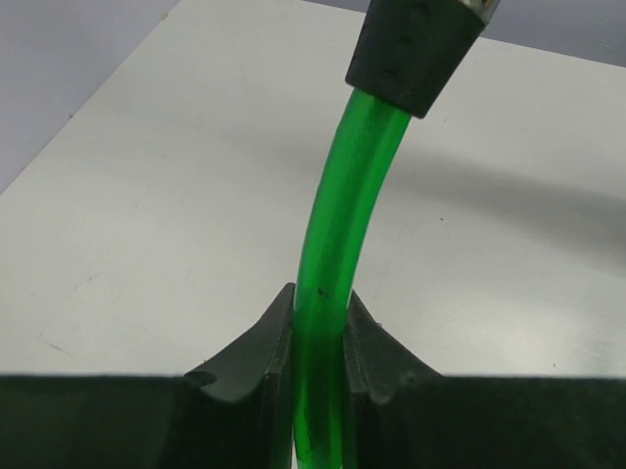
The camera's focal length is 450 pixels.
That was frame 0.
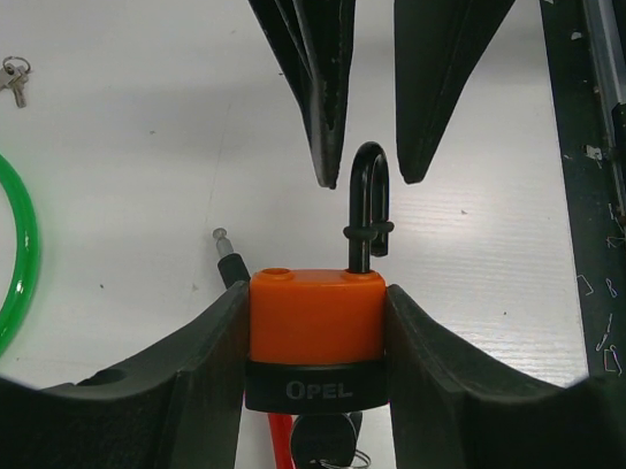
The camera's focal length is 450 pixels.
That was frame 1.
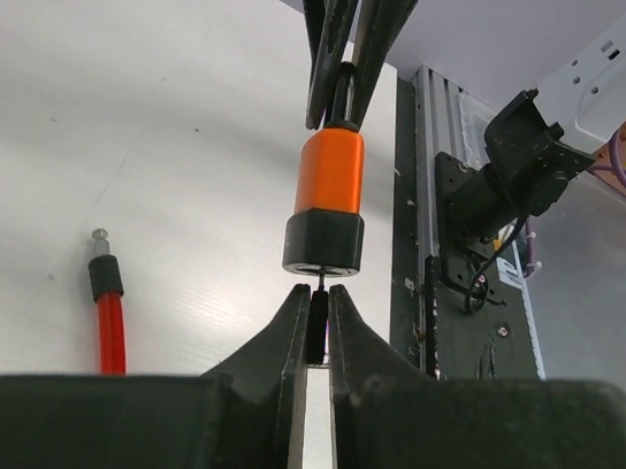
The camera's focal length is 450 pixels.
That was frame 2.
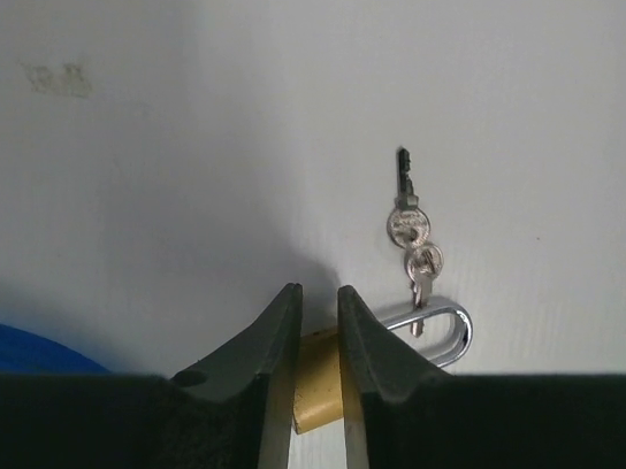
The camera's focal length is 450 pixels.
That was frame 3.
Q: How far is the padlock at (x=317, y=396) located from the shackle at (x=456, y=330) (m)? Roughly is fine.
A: About 0.06 m.
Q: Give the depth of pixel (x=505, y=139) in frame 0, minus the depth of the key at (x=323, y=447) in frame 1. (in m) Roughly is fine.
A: 0.38 m.
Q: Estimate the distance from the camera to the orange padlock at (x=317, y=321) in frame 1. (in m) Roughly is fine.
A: About 0.13 m.
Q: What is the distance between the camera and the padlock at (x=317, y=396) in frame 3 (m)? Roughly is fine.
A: About 0.14 m.
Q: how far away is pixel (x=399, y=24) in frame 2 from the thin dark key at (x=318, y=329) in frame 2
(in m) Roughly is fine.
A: About 0.10 m.
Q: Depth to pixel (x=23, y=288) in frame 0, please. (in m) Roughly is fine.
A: About 0.48 m.
